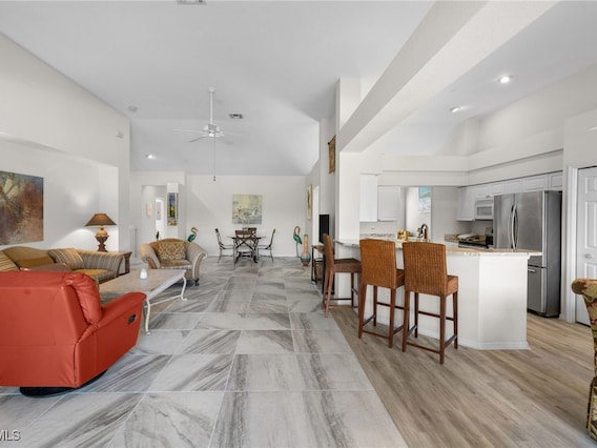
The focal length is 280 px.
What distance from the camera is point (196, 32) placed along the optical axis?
2999mm

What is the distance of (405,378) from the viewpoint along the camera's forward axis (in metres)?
2.35

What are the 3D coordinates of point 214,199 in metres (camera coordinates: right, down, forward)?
(-2.83, -0.83, 9.25)

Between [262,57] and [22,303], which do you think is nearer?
[22,303]

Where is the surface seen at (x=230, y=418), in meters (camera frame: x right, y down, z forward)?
(-0.45, 1.28, 1.82)

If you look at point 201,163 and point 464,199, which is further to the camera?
point 201,163

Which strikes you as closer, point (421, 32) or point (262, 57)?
point (421, 32)

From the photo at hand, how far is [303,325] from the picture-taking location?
3.41 metres

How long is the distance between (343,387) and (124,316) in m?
1.88

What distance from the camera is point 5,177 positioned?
3.66m

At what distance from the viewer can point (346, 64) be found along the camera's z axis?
12.3 feet

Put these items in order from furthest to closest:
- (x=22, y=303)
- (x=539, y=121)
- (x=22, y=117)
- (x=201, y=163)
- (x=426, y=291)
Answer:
1. (x=201, y=163)
2. (x=539, y=121)
3. (x=22, y=117)
4. (x=426, y=291)
5. (x=22, y=303)

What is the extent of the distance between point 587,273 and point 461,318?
1852 millimetres

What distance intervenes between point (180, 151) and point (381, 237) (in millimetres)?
5813

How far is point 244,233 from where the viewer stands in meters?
8.64

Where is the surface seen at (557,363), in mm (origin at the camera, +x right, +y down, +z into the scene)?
(2334, 1262, 2672)

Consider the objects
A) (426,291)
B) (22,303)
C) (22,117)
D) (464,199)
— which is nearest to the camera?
(22,303)

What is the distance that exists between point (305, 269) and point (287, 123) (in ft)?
11.6

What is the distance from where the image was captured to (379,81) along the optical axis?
2.77 m

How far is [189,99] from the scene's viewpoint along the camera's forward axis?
479cm

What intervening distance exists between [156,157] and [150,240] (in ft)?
9.79

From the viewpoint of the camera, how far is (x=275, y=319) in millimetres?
3600

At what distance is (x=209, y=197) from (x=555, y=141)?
8.32m
